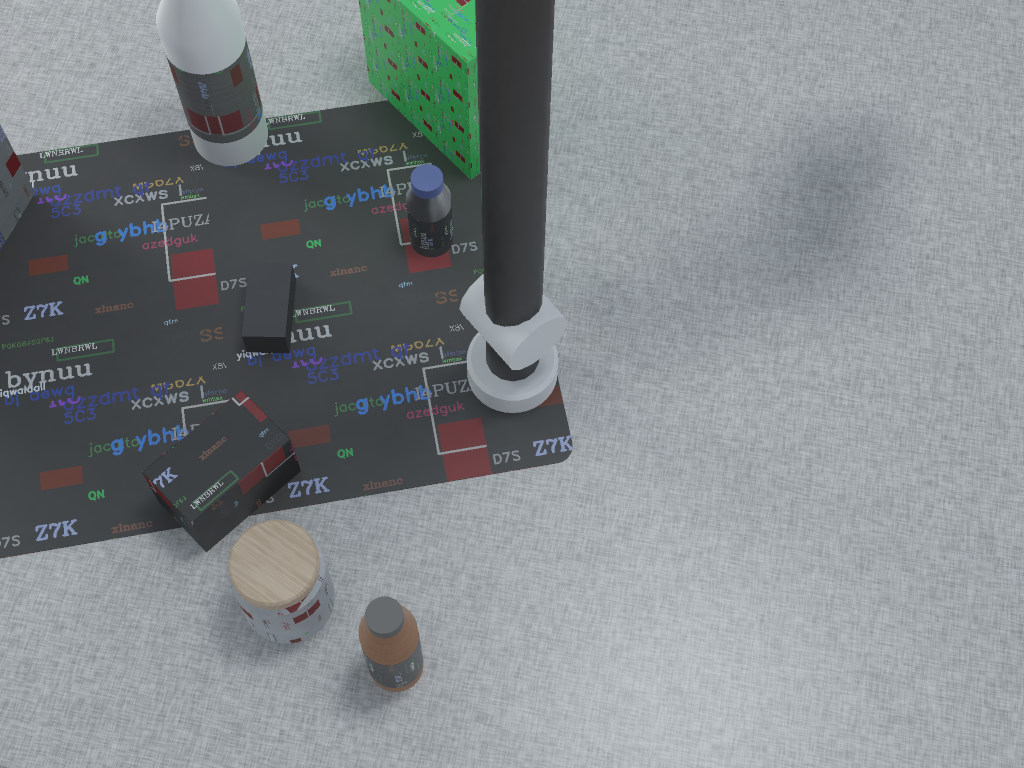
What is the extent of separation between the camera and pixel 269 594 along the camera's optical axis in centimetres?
120.7

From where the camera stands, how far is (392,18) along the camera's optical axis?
55.27 inches

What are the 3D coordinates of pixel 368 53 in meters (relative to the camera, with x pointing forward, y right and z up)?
(1.507, -0.145, 0.334)

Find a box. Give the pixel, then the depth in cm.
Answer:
(428, 69), 141.3 cm

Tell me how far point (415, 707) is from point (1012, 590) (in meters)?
0.538

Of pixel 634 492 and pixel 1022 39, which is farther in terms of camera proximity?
pixel 1022 39

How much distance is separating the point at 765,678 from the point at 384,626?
0.351 m

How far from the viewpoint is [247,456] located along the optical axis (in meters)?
1.293

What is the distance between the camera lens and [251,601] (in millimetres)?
1206

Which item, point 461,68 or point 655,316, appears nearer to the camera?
point 461,68

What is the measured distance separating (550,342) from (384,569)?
0.251 m

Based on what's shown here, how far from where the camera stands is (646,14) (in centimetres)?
160.0

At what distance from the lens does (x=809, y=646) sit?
1.301 metres

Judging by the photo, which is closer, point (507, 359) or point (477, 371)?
point (507, 359)

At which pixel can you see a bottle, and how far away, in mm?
(391, 645), 1175 mm

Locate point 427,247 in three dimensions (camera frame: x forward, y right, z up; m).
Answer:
(1.450, -0.082, 0.133)

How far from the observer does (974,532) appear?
1.347 meters

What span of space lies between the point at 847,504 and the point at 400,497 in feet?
1.337

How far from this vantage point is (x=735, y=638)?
1.303 metres
